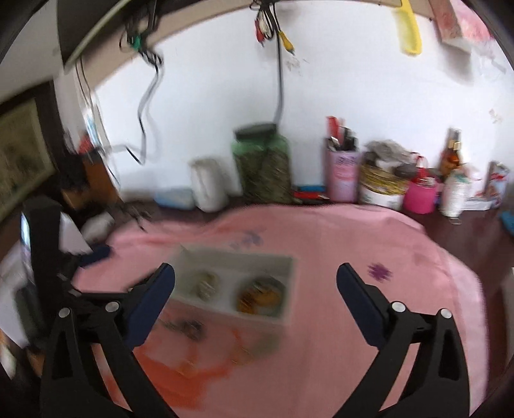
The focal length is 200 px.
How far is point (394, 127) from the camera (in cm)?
30.7
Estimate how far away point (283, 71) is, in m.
0.310
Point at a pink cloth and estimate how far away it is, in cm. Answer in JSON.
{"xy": [323, 356], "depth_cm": 16.4}
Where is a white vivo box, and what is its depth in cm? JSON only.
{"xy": [234, 269], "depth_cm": 29.4}
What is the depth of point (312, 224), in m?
0.347
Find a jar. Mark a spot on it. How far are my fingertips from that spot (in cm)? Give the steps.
Where the fingertips would meet: pixel (257, 265), depth: about 12.9 cm
Jar: pixel (261, 151), depth: about 33.5 cm
Ahead = object depth - fingertip depth = 33.5 - 12.9 = 20.6 cm
Right of the fingertips: about 0.9 cm
Down from the fingertips: about -14.0 cm
Straight-line distance = sqrt(ahead^2 + right^2 + down^2) = sqrt(20.6^2 + 0.9^2 + (-14.0)^2) = 24.9 cm
